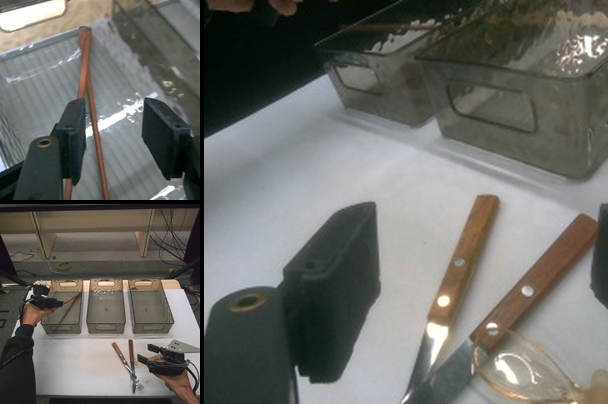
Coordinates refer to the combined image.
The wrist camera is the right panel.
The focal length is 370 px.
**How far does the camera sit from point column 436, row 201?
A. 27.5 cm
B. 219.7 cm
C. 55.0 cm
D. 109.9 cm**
A.

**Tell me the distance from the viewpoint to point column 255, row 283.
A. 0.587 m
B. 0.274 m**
B.

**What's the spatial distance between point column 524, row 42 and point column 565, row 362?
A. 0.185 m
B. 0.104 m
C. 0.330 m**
C.

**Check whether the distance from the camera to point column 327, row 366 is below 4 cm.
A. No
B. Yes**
A.

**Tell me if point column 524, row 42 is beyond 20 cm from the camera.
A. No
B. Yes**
B.

